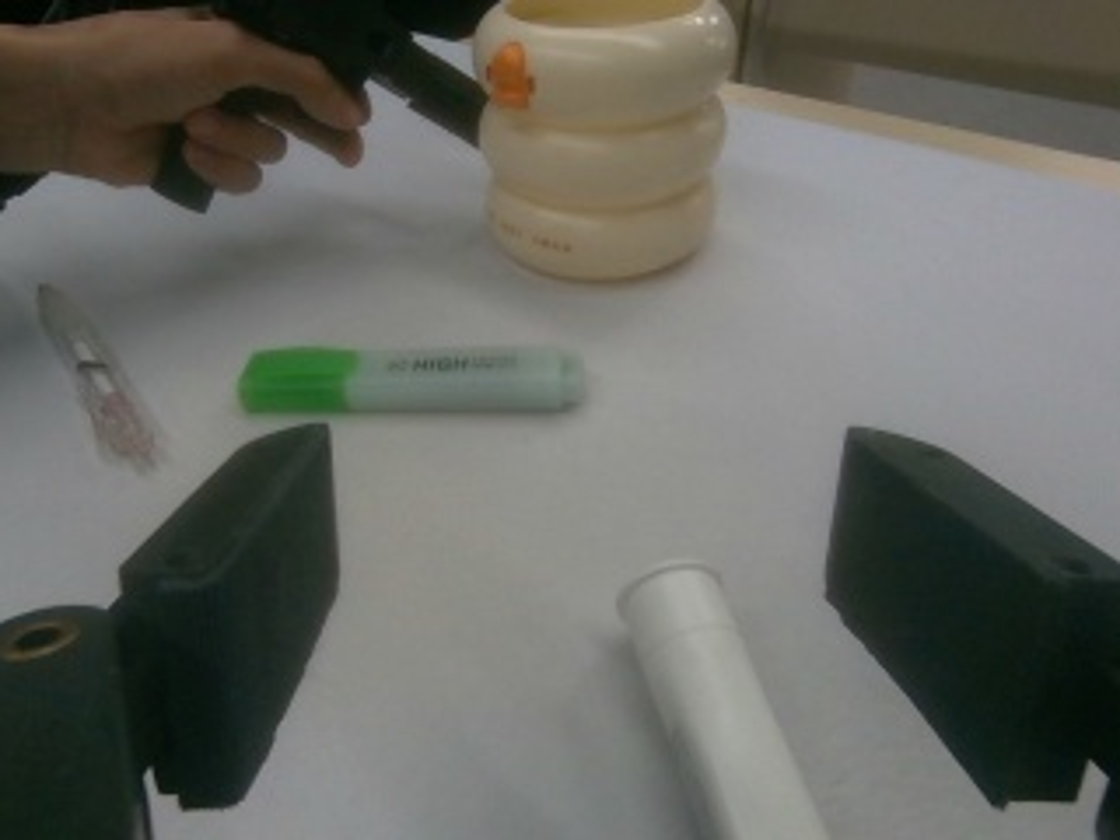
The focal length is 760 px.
Q1. When the green cap at (295,376) is moved over to the small white plastic tube at (747,796), does it end up farther from the camera or closer to it?
A1. closer

Q2. If the green cap at (295,376) were slid to the small white plastic tube at (747,796), which way would it move in the image, down or up?
A2. down

Q3. Which direction, right or left, would a robot push the green cap at (295,376) to get it to the small white plastic tube at (747,796)?
A3. right

